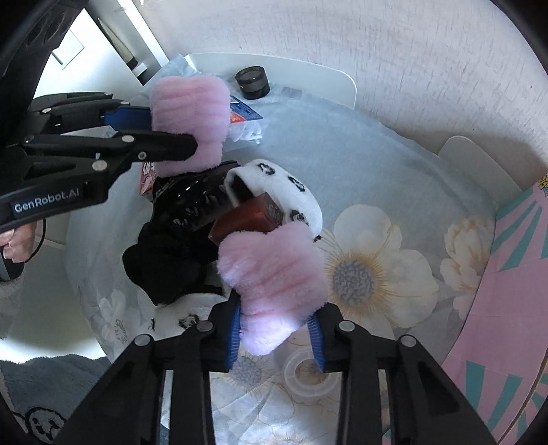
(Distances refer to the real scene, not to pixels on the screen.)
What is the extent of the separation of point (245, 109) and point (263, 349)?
20.8 cm

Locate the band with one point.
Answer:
[284, 191]

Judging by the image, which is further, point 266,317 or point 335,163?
point 335,163

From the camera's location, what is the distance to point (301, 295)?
0.090 meters

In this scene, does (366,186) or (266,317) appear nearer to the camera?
(266,317)

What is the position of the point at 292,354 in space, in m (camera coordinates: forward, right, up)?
(0.124, 0.014, -0.083)

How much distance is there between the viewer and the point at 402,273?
12.2cm

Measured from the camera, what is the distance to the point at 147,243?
119 mm

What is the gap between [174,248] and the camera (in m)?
0.124

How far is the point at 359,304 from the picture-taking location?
12.4cm

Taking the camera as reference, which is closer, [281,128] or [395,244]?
[395,244]

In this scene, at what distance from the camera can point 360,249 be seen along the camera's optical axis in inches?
5.27

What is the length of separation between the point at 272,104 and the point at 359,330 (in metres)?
0.206

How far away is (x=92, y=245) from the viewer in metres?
0.197

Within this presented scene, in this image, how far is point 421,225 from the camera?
12.7 cm

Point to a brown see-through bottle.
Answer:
[247,219]

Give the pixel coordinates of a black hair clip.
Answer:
[192,202]

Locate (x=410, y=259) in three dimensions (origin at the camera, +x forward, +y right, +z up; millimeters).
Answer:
(123, 96, -20)

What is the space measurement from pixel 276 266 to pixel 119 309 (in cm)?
18.6

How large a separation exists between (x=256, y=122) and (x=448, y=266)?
0.208 metres
